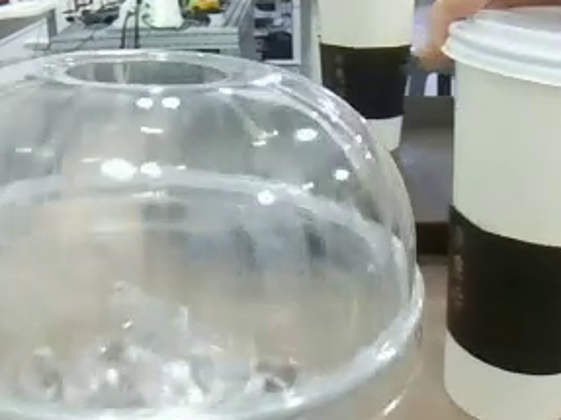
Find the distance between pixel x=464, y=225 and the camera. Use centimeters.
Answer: 26.8 centimeters
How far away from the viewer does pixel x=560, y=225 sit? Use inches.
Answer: 9.4 inches
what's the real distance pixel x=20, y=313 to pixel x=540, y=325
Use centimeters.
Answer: 22.5 centimeters
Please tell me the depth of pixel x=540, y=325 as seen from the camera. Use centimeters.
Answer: 25.6 centimeters
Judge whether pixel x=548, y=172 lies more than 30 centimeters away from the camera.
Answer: Nope
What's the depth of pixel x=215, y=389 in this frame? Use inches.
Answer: 2.9 inches
